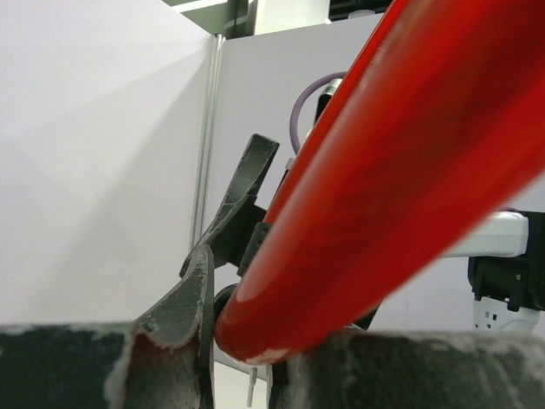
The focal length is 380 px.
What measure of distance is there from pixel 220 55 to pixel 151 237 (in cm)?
59.1

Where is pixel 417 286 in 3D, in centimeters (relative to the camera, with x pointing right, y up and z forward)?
(31.6, -18.0, 83.9)

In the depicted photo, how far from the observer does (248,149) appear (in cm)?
27.8

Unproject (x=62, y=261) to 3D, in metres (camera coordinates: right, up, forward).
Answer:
(-0.452, -0.122, 0.774)

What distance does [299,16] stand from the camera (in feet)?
6.173

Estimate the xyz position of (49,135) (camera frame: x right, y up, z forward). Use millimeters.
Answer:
(-451, 139, 728)

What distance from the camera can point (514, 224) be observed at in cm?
48.1

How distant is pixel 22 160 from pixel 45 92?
0.472 ft

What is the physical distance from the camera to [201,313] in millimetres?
85

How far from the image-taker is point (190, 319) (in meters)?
0.079

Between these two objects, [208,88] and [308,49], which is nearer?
[308,49]

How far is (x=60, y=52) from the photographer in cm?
73.1

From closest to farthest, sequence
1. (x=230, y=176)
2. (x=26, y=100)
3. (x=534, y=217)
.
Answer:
(x=534, y=217) < (x=26, y=100) < (x=230, y=176)

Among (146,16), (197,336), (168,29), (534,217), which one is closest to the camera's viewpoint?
(197,336)

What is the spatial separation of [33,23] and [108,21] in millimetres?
179

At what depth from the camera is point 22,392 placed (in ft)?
0.097

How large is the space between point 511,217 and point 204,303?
0.503 meters

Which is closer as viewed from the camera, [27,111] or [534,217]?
[534,217]

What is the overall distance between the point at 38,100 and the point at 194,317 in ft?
2.611

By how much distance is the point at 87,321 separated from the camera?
2.747 feet

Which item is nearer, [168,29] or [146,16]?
[146,16]

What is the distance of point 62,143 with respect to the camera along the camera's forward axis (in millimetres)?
754

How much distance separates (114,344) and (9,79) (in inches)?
32.07
